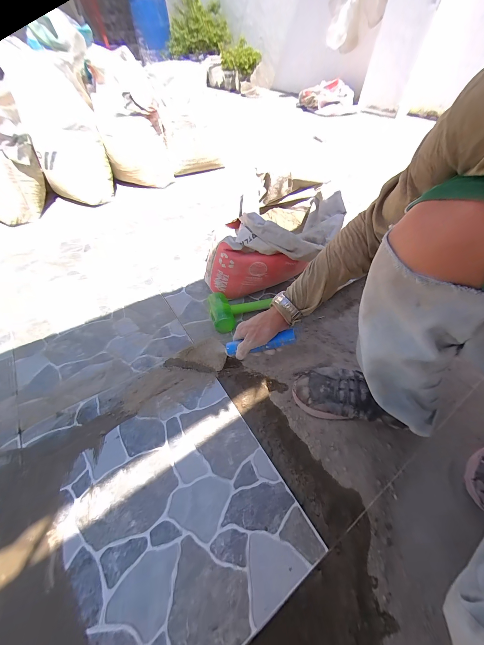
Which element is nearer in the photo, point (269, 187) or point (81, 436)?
point (81, 436)

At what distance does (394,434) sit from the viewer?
49.4cm

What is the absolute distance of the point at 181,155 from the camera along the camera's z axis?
1223 millimetres

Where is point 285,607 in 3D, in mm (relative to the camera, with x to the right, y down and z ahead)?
(64, 422, 346)

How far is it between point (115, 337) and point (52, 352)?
0.15 meters

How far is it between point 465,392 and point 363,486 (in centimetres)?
34.5

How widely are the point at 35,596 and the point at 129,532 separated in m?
0.14

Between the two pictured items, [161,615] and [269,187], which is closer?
[161,615]

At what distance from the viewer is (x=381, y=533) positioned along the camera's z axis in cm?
40.8

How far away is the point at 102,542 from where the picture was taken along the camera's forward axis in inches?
15.28

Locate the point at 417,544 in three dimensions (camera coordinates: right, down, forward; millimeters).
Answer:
(301, 380, 401)

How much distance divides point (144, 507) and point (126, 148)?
1.38 meters

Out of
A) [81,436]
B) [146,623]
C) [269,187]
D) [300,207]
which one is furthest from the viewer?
[300,207]

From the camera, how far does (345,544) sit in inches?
15.35

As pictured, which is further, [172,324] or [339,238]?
[172,324]

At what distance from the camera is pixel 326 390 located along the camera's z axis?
1.653ft

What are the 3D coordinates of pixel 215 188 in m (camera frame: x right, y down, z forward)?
(-0.163, -0.837, 1.448)

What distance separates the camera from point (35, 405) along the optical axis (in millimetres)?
529

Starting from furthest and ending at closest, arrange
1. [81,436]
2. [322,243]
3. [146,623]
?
1. [322,243]
2. [81,436]
3. [146,623]

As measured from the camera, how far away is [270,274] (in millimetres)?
651

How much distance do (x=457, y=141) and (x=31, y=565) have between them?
756 mm

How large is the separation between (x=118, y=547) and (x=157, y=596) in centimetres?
9.3

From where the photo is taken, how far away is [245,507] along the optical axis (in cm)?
41.5
